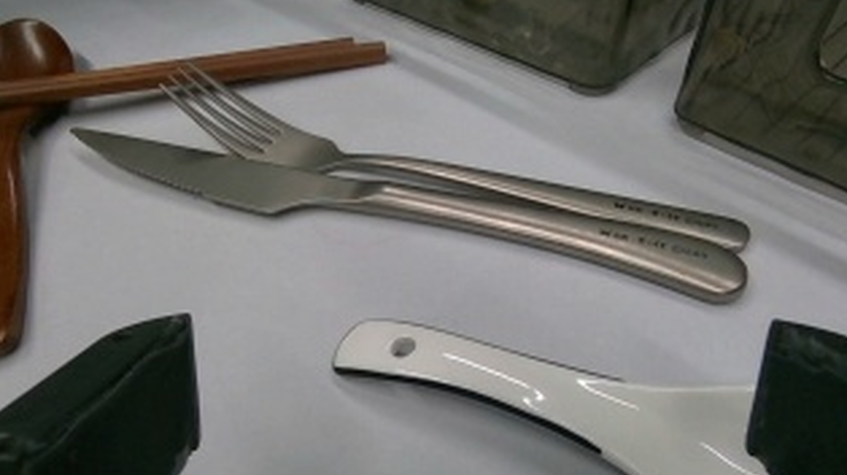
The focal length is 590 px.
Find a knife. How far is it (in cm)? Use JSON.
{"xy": [675, 260], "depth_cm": 15.8}
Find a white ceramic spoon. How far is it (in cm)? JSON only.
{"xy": [664, 433], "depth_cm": 12.8}
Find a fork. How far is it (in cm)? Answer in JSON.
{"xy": [254, 136], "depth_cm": 21.2}
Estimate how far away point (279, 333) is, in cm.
15.8
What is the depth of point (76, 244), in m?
0.188
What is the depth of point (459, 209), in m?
0.177
